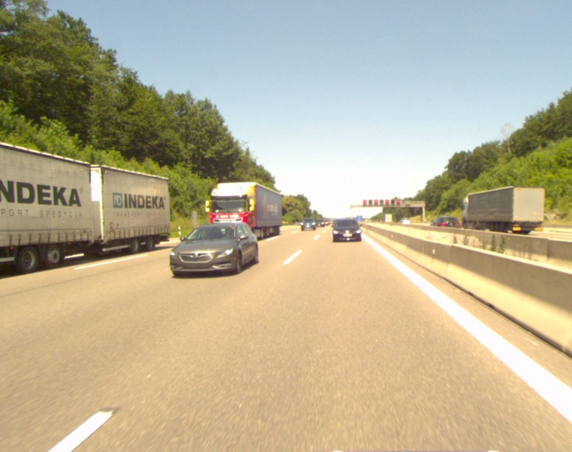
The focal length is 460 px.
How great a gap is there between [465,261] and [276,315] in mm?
4011

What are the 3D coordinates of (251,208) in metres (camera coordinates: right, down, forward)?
(-1.97, -1.10, 29.76)

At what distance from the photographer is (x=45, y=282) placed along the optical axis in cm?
1438

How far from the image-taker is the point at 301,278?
12504mm

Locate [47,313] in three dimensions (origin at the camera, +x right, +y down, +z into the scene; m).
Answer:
(-4.41, 1.65, 9.34)

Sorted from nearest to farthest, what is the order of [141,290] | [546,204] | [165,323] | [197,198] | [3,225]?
[165,323] < [141,290] < [3,225] < [546,204] < [197,198]

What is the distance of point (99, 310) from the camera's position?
9.32 meters

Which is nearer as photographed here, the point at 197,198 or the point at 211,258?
the point at 211,258

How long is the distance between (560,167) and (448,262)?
72302 millimetres

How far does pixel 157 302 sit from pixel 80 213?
1027 centimetres

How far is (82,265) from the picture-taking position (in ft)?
62.8

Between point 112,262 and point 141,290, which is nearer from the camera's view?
point 141,290

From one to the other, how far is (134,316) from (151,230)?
17.0 m

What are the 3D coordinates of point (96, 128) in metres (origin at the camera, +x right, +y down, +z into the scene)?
(-26.89, -14.22, 71.11)

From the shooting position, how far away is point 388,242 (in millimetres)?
24017

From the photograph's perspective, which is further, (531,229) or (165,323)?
(531,229)

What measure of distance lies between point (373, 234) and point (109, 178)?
2064 centimetres

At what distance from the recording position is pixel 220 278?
13361 millimetres

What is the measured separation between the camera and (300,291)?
10456 mm

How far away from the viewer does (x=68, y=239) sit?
58.6 feet

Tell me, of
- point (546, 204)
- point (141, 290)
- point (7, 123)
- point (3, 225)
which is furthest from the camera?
point (7, 123)

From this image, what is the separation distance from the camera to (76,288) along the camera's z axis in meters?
12.7

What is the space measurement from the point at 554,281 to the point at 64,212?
16002mm
